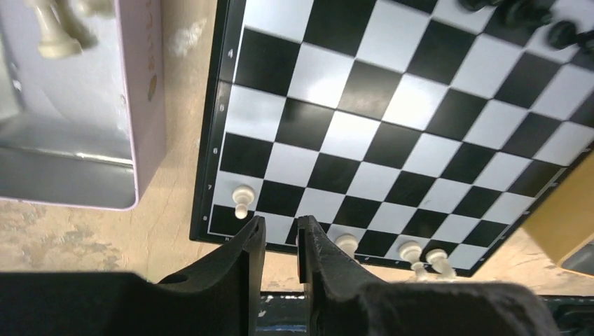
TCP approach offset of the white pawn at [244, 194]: 0.052 m
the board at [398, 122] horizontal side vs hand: right
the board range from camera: 0.196 m
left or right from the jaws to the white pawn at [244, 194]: left
